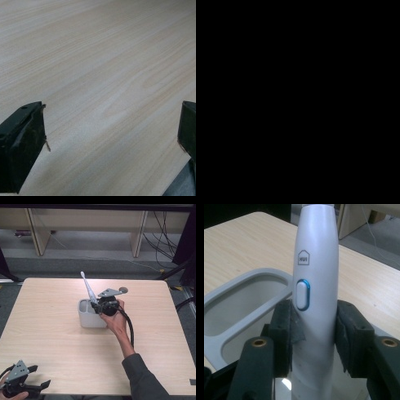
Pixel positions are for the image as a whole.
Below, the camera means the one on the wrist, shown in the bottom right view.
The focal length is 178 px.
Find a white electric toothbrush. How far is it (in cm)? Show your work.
Pixel: (316, 269)
Opposite edges: (292, 301), (336, 302)
Apparent size = √((336 − 292)² + (302 − 301)²) = 44 px
Actual size ≈ 2.3 cm
Distance = focal length × actual size ÷ apparent size = 178 × 2.3 ÷ 44 = 9.3 cm
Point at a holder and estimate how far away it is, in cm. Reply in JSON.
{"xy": [226, 313], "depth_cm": 13.0}
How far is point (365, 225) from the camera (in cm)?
195.0
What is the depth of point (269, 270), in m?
0.14
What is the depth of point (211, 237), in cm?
39.0
